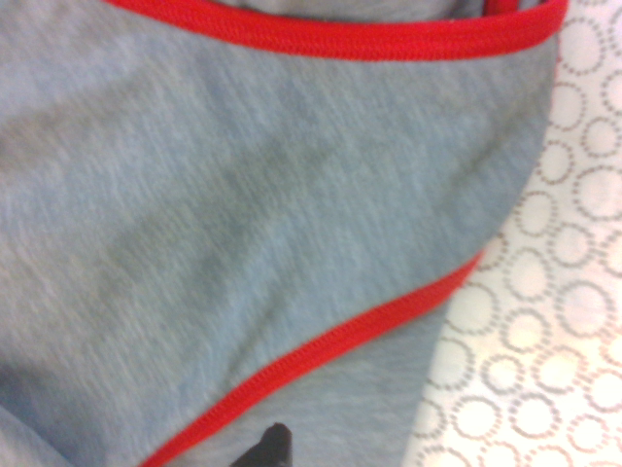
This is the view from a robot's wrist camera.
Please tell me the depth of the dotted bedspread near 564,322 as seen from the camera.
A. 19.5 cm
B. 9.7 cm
A
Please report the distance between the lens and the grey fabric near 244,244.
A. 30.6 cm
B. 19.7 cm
B
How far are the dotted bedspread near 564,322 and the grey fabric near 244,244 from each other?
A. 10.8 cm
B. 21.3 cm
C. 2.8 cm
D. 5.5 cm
A
